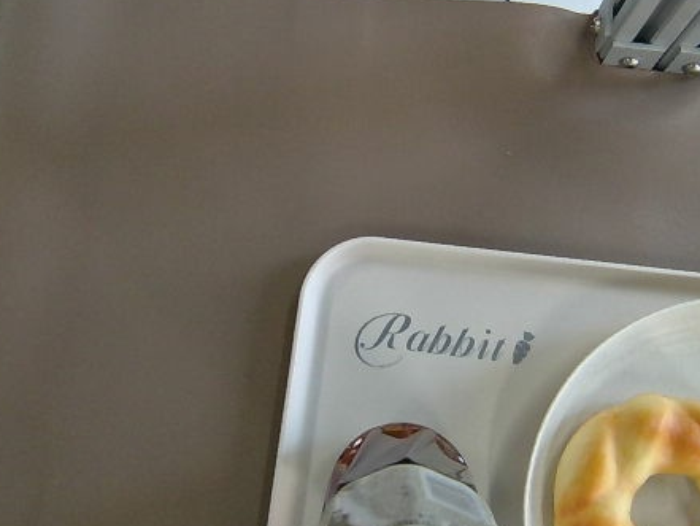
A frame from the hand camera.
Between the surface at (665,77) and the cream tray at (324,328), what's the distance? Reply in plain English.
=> Straight-line distance, the surface at (665,77) to the cream tray at (324,328): 22.4 cm.
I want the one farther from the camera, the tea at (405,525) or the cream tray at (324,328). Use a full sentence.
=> Comparing the cream tray at (324,328) and the tea at (405,525), the more distant object is the cream tray.
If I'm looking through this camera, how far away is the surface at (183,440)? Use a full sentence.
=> The range from the camera to the surface at (183,440) is 36.6 cm.
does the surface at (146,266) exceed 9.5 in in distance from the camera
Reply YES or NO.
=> YES
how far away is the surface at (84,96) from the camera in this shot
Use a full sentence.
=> In camera coordinates, the surface at (84,96) has a depth of 40.0 cm.
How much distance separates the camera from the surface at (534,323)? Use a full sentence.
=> The distance between the lens and the surface at (534,323) is 36.4 cm.
